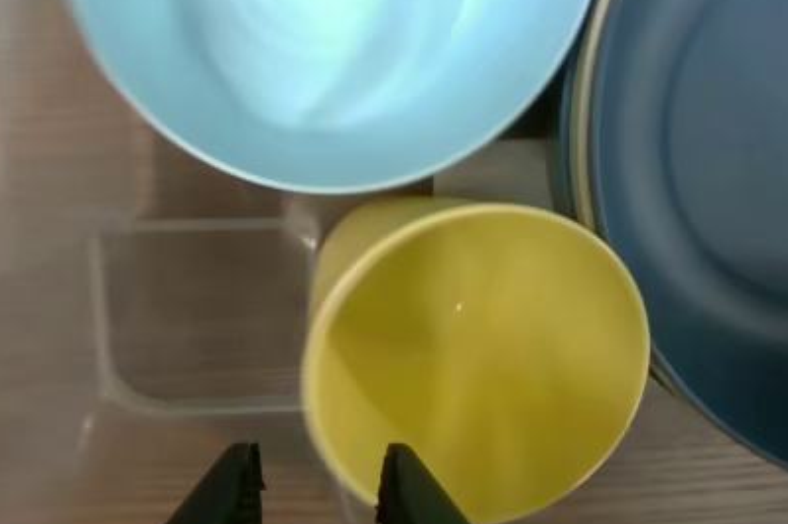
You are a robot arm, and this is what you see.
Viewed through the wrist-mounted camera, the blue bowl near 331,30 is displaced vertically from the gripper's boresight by five centimetres up.
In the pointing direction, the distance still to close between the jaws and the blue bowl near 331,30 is twelve centimetres.
